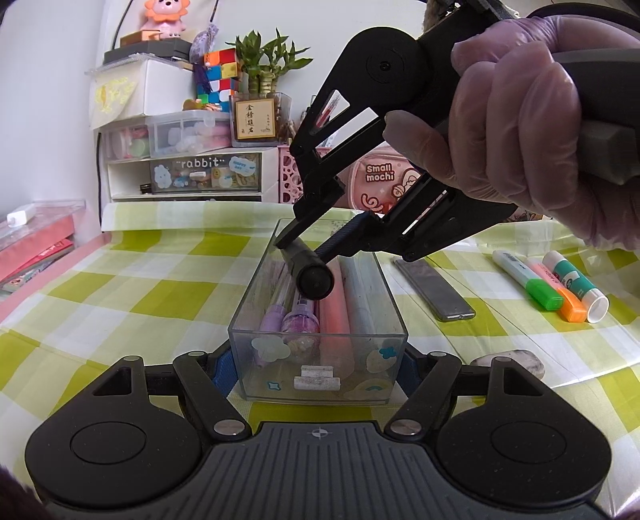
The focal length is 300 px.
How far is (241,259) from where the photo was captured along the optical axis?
28.5cm

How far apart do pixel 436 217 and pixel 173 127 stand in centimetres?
30.1

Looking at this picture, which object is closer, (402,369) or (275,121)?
(402,369)

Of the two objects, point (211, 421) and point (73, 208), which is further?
point (73, 208)

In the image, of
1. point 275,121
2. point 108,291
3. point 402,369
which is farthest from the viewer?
point 275,121

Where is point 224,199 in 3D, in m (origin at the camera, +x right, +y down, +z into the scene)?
(-0.112, -0.082, 0.332)

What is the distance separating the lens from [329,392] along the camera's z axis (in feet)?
0.398

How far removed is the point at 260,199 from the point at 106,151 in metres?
0.230

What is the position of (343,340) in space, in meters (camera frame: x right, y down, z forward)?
(0.009, 0.026, 0.108)

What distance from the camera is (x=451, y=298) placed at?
22.5 cm

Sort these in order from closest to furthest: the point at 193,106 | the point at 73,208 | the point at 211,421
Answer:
the point at 211,421, the point at 193,106, the point at 73,208

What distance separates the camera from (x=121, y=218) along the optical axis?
0.290 m

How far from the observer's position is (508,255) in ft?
0.953

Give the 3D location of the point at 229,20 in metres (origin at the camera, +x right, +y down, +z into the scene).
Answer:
(-0.147, -0.408, 0.345)

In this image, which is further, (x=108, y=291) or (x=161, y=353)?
(x=108, y=291)

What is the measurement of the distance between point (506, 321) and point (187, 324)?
23.8cm

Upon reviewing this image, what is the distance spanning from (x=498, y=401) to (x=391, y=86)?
13.1 cm

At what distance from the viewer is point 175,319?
191 mm

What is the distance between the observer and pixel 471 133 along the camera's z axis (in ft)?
0.250

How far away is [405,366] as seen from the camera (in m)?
0.111

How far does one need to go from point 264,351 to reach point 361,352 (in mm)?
37

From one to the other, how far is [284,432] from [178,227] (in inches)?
11.97

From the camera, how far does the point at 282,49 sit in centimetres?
35.8
